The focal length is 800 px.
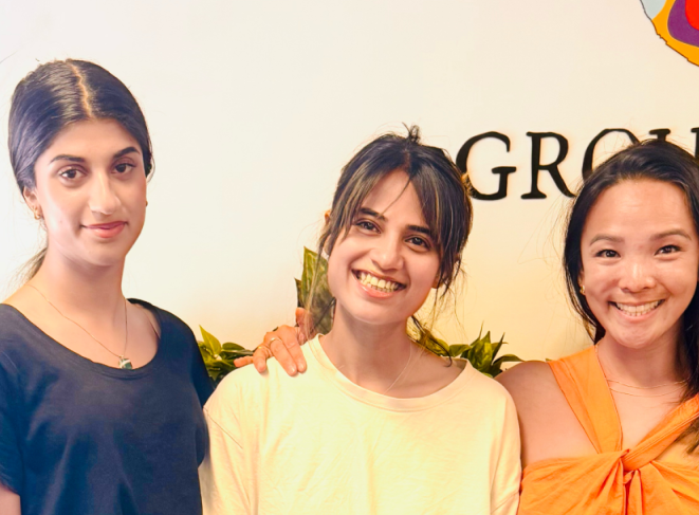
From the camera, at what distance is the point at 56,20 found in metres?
1.84

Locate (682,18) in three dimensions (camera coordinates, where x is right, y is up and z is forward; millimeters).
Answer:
(763, 545, 1843)

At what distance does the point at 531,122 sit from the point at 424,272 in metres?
0.73

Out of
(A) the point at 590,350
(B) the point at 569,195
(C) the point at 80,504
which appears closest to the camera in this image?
(C) the point at 80,504

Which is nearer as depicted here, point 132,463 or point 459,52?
point 132,463

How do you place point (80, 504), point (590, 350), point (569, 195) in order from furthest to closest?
point (569, 195), point (590, 350), point (80, 504)

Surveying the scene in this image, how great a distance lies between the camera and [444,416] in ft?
4.36

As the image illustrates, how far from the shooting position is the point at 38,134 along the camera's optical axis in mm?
1253

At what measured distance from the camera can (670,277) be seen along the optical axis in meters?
1.32

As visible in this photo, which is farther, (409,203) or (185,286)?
(185,286)

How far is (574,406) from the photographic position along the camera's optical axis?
142 cm

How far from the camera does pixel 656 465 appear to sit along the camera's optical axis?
134cm

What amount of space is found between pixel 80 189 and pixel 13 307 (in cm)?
21

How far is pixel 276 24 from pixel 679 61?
3.04 feet

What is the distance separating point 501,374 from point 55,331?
81cm

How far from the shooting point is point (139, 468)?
1250 millimetres

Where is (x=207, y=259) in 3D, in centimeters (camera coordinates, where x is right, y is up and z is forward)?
(-32, -1, 186)

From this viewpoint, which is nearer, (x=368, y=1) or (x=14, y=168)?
(x=14, y=168)

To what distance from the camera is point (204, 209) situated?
1860 mm

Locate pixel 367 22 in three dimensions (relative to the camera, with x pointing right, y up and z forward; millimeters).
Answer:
(42, 524, 1838)

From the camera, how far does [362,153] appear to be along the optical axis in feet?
4.31

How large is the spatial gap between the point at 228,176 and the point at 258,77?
0.23 metres

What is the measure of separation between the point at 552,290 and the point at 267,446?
868mm
